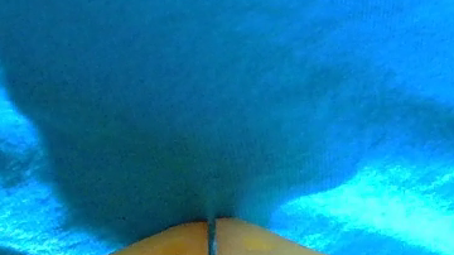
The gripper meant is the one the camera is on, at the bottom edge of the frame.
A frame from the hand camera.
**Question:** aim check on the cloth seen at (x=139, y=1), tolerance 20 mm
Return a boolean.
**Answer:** false

